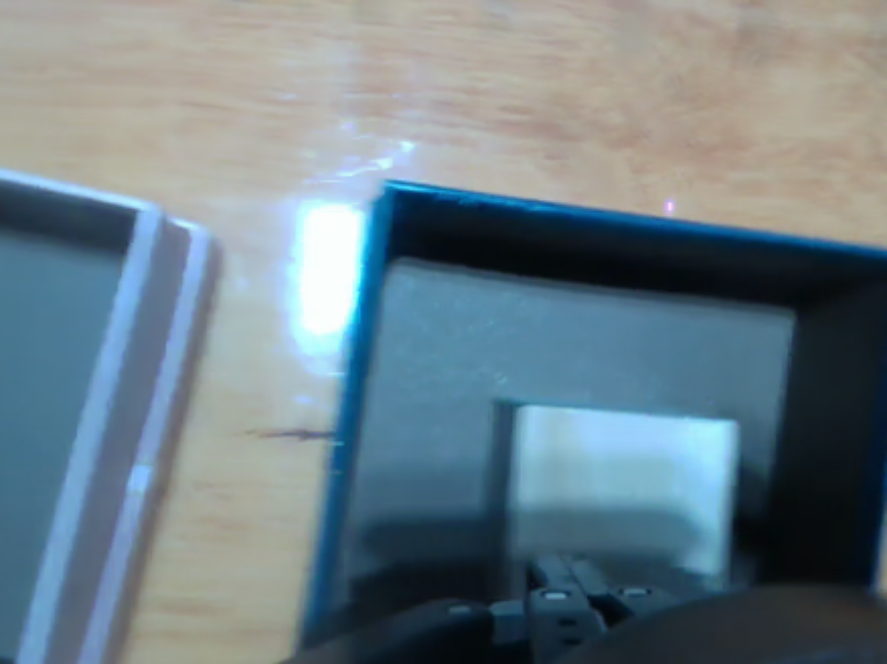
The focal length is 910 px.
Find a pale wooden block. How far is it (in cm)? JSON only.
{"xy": [624, 476], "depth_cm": 24.3}
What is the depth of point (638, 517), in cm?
24.3
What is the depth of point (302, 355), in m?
0.311
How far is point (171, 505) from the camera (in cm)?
30.8
